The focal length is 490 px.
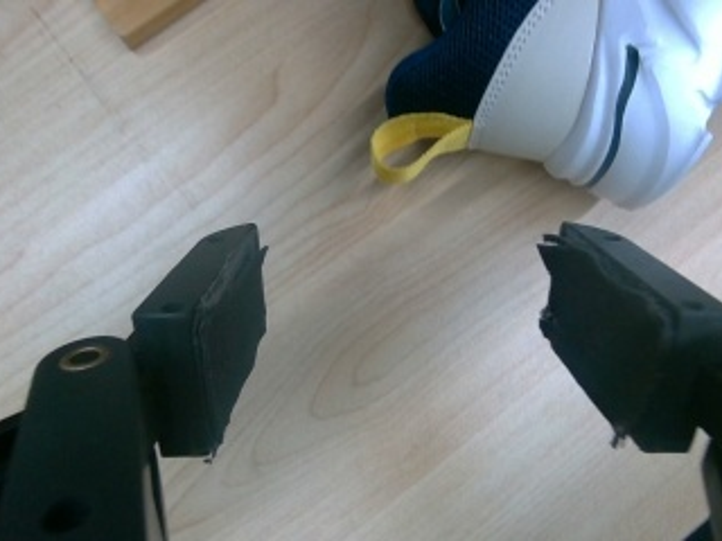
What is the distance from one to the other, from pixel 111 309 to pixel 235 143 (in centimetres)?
8.7

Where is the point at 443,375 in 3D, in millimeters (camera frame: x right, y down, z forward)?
(34, 43, 201)

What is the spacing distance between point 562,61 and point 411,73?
0.052 metres

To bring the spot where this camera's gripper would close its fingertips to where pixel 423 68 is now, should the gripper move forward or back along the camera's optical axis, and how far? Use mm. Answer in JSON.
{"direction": "forward", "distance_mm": 64}

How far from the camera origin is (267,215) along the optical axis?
0.210m

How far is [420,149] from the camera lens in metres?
0.203

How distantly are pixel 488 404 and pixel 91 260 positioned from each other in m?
0.176

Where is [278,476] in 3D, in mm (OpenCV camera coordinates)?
(-33, 83, 197)

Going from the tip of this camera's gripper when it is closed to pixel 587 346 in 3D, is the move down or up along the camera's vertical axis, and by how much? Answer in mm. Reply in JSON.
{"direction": "down", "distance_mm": 19}

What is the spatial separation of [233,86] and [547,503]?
22.1 cm

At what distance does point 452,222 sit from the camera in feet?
0.686

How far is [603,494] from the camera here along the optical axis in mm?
195

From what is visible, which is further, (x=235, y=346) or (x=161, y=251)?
(x=161, y=251)

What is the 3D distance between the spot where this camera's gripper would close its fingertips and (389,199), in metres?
0.106

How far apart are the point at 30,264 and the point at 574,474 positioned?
0.241 m

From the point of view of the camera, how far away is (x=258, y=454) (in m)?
0.198

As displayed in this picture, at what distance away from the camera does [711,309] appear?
0.232 feet

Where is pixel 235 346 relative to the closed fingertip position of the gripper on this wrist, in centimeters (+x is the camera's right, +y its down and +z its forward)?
(-3.1, 1.8, -1.7)

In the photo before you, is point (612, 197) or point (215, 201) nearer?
point (612, 197)

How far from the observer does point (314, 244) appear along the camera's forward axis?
0.208m

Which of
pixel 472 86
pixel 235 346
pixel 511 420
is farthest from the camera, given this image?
pixel 511 420

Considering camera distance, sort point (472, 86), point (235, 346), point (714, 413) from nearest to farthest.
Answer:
point (714, 413) < point (235, 346) < point (472, 86)

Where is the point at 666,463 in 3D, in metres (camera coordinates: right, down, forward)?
(0.126, 0.079, 0.196)

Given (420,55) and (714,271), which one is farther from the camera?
(714,271)

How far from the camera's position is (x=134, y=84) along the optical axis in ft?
0.714

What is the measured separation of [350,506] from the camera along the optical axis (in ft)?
0.641

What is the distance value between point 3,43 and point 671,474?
1.119 ft
